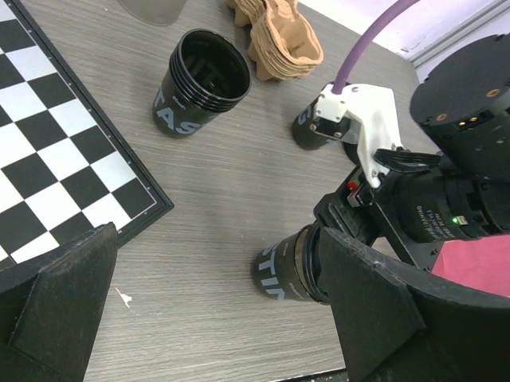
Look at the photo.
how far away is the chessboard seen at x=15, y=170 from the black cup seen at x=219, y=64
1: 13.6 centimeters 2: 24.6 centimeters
2
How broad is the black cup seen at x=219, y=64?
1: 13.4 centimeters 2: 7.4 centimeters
2
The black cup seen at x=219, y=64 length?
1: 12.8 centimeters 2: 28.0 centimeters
1
